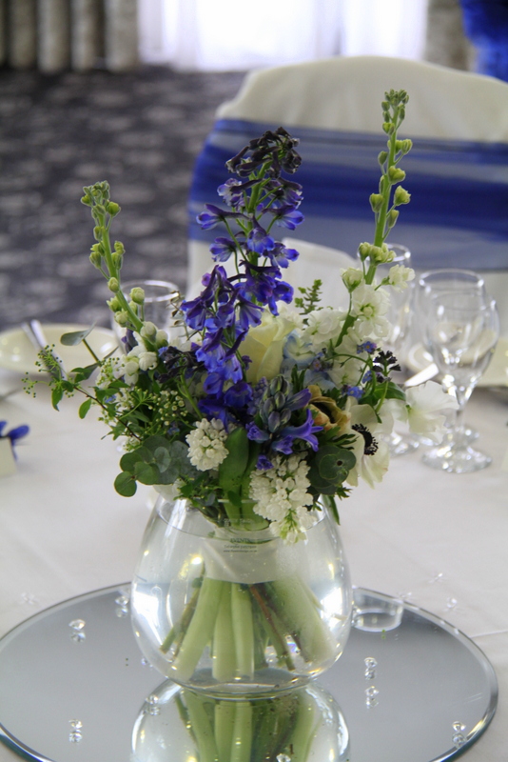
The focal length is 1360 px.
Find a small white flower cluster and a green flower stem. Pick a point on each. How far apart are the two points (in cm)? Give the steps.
Small white flower cluster: at (283, 497), depth ≈ 90.9 cm
Green flower stem: at (224, 640), depth ≈ 96.7 cm
Gap in the image plane ≈ 11.4 cm
Depth gap = 96.7 - 90.9 = 5.8 cm
Distance = √(gap in the image plane² + depth gap²) = √(11.4² + 5.8²) = 12.8 cm
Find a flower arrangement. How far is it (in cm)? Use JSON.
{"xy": [255, 419], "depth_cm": 91.3}
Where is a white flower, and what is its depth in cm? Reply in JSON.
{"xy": [368, 444], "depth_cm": 96.4}
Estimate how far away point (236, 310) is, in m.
0.887
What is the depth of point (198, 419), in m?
0.945
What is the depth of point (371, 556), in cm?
125.8
